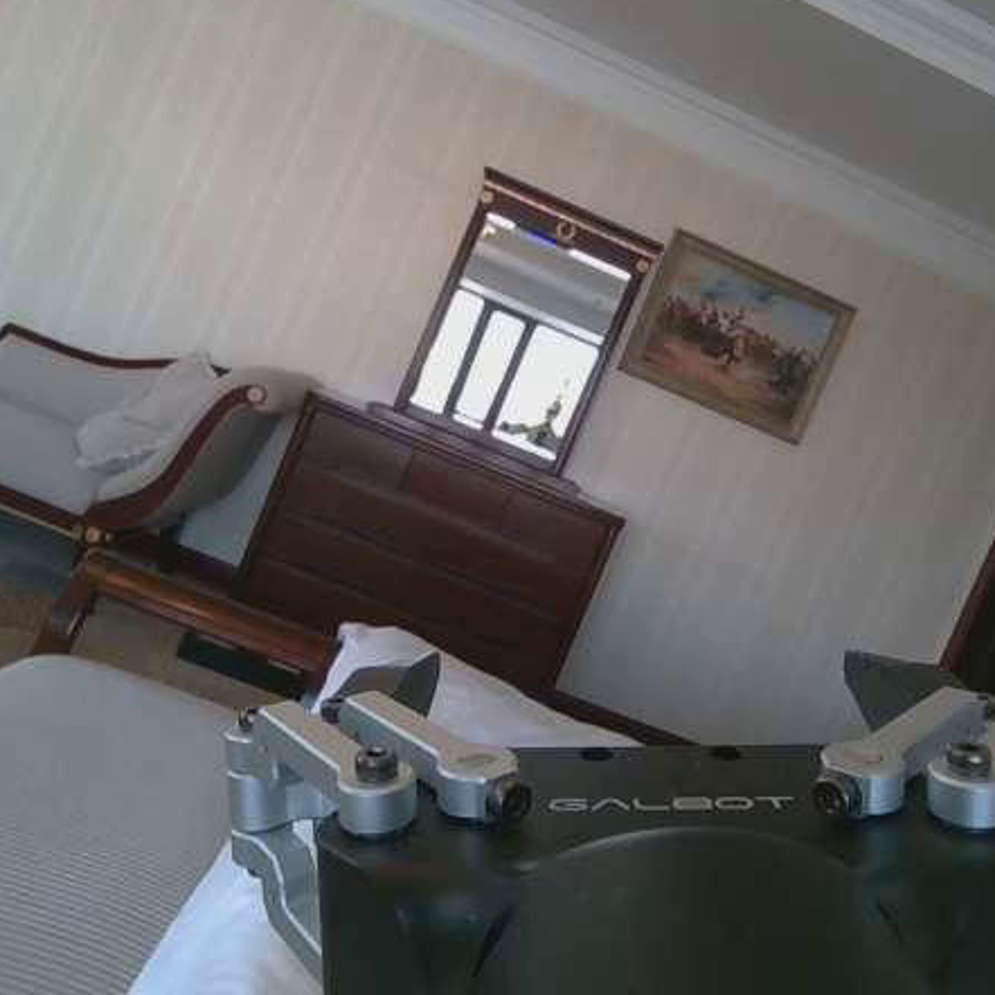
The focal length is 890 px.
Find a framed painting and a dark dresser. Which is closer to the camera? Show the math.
Framed painting: at (734, 336), depth ≈ 352.8 cm
Dark dresser: at (435, 557), depth ≈ 301.7 cm
Comparison: 301.7 < 352.8
Answer: dark dresser
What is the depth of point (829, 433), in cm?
360.3
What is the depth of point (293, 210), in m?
3.322
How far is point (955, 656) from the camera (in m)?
3.578
